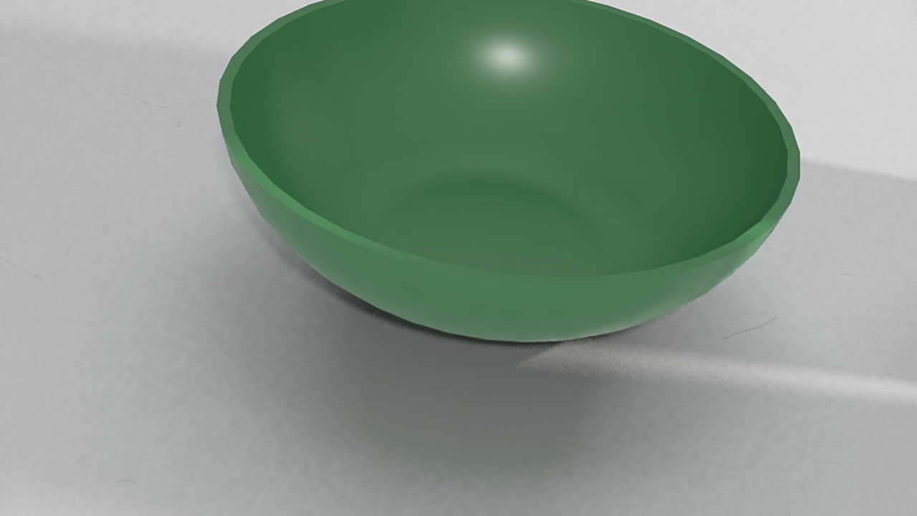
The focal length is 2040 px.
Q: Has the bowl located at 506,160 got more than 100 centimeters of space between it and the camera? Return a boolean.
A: False
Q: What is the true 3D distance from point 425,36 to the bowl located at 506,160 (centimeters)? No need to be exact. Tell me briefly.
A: Looks like 4 centimeters.
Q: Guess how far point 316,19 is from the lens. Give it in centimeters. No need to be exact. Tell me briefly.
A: Roughly 51 centimeters from the viewpoint.
